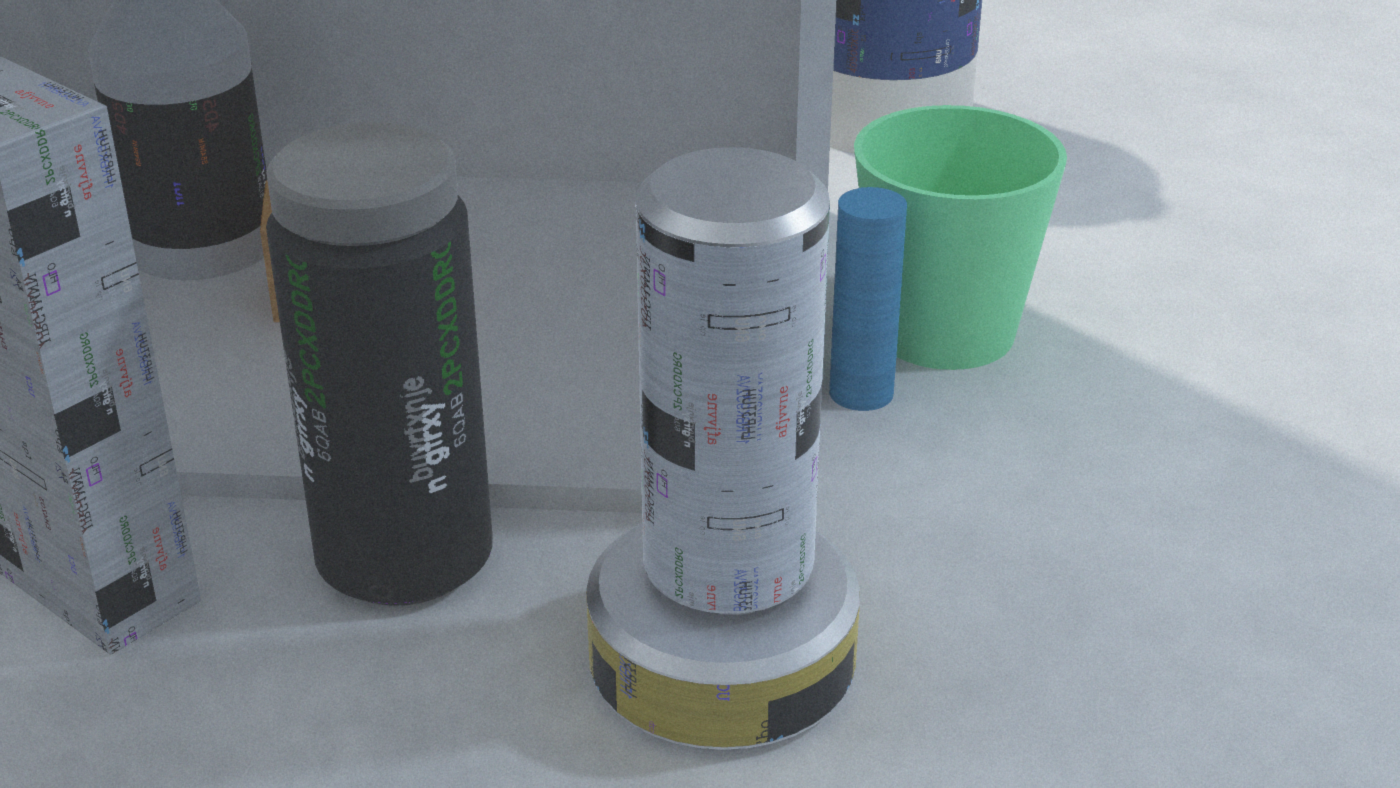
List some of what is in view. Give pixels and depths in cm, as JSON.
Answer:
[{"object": "can", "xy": [720, 657], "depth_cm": 54.6}, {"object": "cylinder", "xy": [867, 297], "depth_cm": 68.8}]

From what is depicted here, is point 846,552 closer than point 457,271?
No

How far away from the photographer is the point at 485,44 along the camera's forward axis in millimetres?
821

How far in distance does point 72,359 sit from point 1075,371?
0.386 meters

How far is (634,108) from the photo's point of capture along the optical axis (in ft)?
2.734

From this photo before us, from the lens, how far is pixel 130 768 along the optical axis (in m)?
0.557

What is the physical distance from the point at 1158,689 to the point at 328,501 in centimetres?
27.0

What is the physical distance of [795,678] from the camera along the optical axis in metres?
0.549

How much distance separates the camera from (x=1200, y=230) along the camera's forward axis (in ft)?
2.745

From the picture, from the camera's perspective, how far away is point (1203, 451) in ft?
2.276

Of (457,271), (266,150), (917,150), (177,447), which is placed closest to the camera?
(457,271)

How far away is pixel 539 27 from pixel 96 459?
329 mm

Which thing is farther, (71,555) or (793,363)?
(71,555)

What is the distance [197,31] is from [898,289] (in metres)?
0.294

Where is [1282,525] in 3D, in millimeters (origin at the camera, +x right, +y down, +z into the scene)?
(205, 46, 656)

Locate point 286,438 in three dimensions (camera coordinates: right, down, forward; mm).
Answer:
(-152, 16, 682)

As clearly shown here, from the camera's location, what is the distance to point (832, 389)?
0.720 metres

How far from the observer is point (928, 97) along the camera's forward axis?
88.4 cm
